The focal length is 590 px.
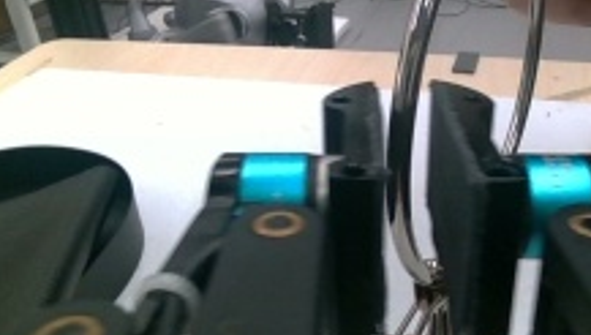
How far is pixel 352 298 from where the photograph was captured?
3.48 inches

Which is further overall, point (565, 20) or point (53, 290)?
point (53, 290)

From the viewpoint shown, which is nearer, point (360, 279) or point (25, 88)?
point (360, 279)

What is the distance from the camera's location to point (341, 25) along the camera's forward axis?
7.092 feet

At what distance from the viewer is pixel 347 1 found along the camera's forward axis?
2527 mm

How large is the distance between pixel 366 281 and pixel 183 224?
0.901 ft

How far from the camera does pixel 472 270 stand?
3.32 inches

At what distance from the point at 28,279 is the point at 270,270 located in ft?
0.74

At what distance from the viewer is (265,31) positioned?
1949 mm

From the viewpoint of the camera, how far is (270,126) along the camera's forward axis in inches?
17.15

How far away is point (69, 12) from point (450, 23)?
4.812 feet

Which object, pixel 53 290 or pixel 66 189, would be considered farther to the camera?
pixel 66 189

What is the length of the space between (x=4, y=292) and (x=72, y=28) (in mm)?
1191

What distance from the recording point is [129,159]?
1.364 ft

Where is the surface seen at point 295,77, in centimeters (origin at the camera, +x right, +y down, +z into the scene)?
(0.1, -8.0, 52.1)

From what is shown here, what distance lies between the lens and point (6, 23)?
250.0 cm

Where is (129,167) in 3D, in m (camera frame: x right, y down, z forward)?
(-0.109, -0.001, 0.407)

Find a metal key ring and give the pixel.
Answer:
[415,61]
